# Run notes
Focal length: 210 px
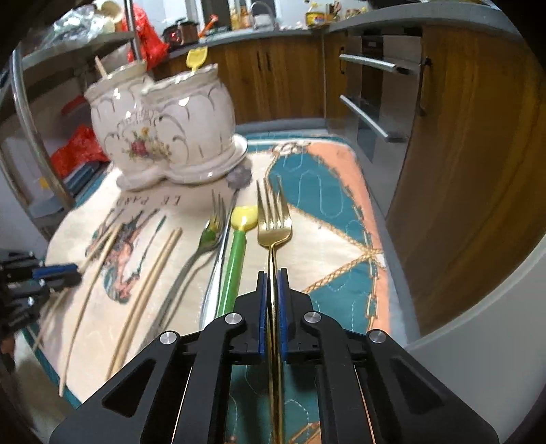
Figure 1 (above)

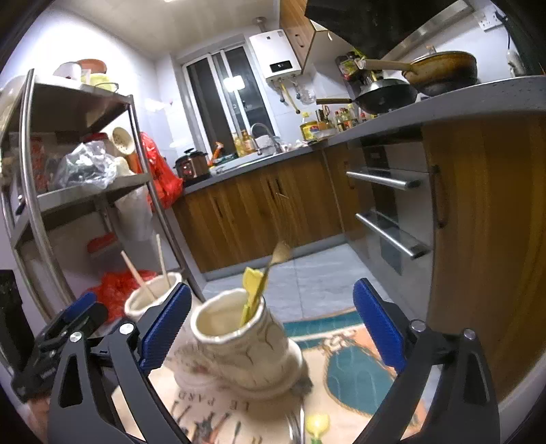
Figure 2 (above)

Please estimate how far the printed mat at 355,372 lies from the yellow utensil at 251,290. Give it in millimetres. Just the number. 156
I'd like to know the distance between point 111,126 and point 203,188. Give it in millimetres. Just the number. 809
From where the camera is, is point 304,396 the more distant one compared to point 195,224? No.
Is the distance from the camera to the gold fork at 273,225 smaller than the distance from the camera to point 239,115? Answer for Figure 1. Yes.
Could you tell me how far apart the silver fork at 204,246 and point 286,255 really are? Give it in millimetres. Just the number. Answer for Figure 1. 64
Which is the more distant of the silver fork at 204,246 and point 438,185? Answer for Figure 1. point 438,185
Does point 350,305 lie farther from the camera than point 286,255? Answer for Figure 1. No.
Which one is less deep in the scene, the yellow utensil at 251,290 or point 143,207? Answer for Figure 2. yellow utensil at 251,290
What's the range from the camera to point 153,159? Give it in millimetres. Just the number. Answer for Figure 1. 193
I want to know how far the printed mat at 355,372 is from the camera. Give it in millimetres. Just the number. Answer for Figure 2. 183
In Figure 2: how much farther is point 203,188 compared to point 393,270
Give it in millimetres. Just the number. 704
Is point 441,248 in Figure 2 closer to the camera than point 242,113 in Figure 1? Yes.
